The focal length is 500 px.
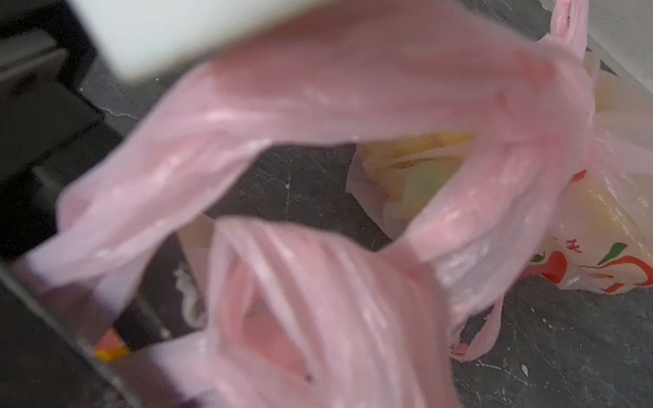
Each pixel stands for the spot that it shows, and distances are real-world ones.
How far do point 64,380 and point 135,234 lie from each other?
0.89 inches

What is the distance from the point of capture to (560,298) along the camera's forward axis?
427 mm

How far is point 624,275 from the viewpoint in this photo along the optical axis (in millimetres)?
338

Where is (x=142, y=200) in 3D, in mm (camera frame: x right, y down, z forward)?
(-27, 0, 82)

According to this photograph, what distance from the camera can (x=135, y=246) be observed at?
3.39 inches

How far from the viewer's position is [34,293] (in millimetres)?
87

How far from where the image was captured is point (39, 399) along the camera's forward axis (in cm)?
8.2

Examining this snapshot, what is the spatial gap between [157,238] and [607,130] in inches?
12.10

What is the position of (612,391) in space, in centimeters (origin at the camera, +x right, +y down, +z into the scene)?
(25.3, 15.5, 40.4)

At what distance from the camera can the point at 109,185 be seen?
0.083 metres

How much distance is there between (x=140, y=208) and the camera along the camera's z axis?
0.082 meters

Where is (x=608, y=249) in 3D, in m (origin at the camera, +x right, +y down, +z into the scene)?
(0.198, 0.030, 0.322)

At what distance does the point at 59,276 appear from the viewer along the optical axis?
0.290 feet

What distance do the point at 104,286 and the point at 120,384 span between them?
0.015m

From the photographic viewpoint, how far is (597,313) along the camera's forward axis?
426 mm
